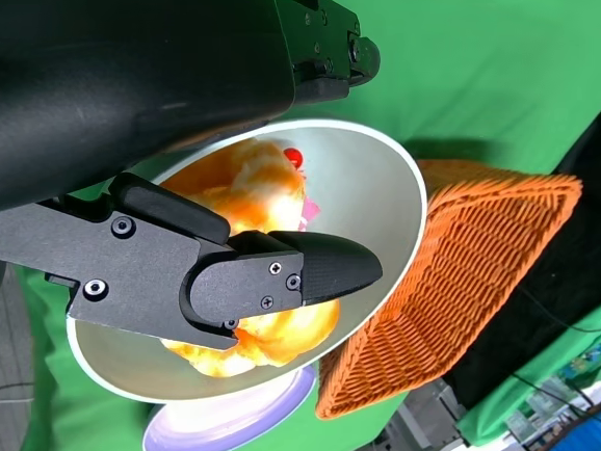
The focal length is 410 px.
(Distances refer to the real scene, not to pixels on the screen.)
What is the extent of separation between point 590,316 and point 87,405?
82.4cm

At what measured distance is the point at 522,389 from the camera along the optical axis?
2.862ft

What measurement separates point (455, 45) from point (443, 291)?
0.262 m

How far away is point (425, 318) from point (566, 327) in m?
0.499

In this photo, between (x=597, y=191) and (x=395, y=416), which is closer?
(x=597, y=191)

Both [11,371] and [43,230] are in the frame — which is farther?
[11,371]

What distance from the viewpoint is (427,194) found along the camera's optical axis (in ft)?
0.842

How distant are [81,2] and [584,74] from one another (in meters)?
0.442

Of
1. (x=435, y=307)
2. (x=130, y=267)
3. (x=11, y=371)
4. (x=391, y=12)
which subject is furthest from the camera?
(x=11, y=371)

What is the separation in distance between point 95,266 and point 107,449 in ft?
1.382

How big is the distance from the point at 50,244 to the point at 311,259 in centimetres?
7.4

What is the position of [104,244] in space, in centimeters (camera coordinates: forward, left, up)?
(9.6, 4.6, -0.4)

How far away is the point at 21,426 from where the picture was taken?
1.372 m

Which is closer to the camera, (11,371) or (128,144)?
(128,144)

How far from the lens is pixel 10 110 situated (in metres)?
0.061

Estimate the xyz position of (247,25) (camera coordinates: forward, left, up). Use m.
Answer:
(0.089, 0.011, 0.044)

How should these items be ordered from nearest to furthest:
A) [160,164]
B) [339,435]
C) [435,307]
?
1. [160,164]
2. [435,307]
3. [339,435]

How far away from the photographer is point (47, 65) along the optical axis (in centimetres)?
6.2

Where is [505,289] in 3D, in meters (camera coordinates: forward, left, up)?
(0.400, -0.202, -0.063)

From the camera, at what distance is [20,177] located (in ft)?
0.217

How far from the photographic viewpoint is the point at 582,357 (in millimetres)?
870

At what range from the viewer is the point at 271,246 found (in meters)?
0.131

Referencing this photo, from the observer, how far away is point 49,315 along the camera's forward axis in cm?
28.2
